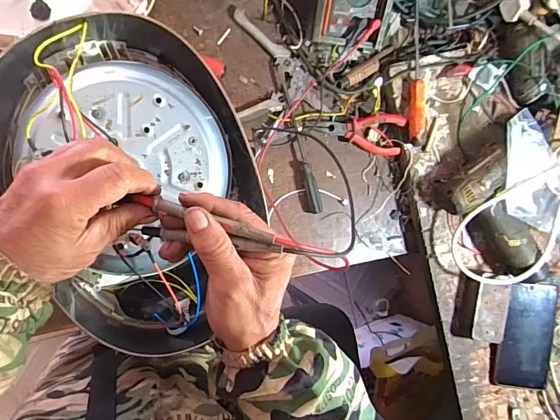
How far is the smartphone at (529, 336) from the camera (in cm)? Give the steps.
Edges: (533, 284), (519, 388)
Real size across the line of sight ≈ 16.3 cm
Size in the image = √((533 − 519)² + (388 − 284)²) = 105 px
Focal length ≈ 410 px
Distance = focal length × real size ÷ size in the image = 410 × 16.3 ÷ 105 = 63.6 cm
